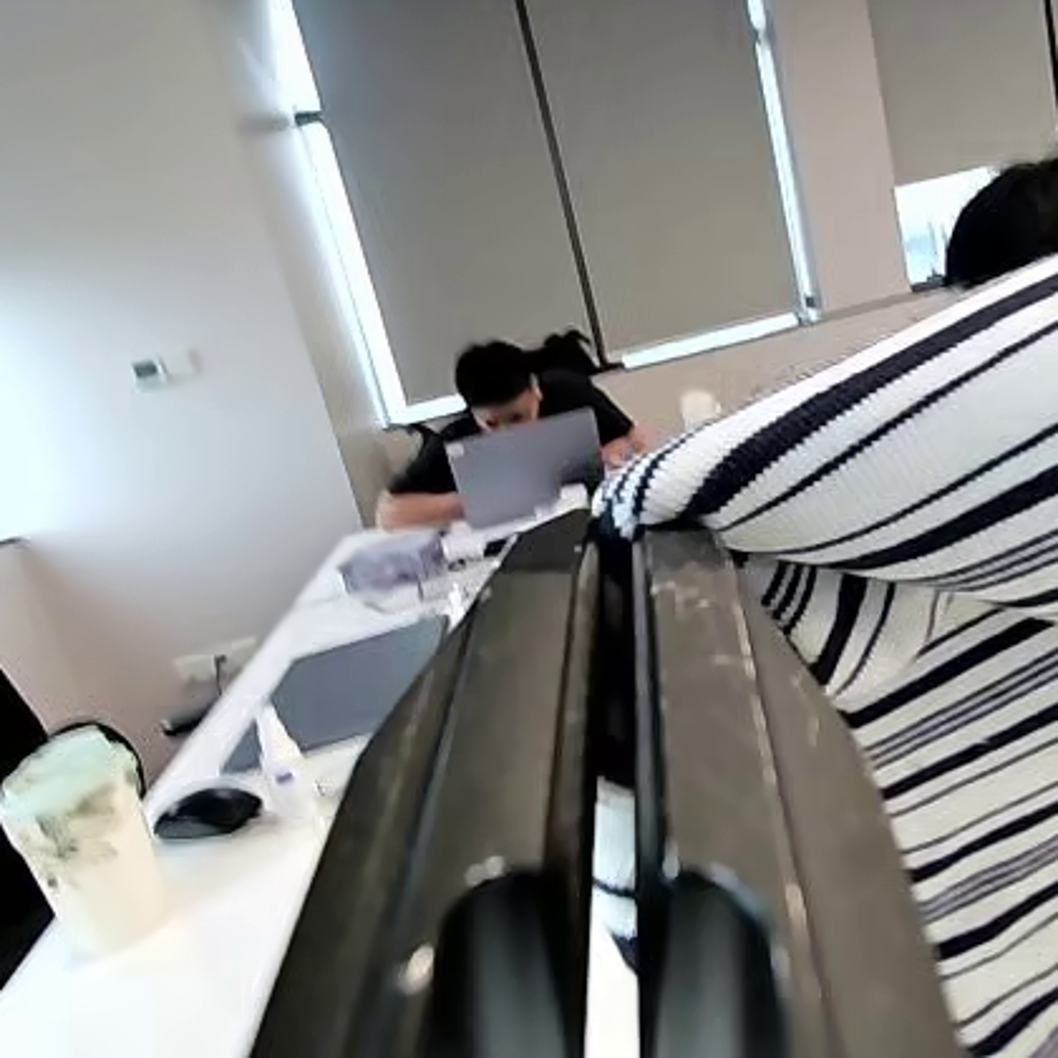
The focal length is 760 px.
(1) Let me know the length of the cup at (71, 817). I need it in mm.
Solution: 176 mm or so.
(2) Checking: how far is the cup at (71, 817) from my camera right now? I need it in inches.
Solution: 23 in from the camera.
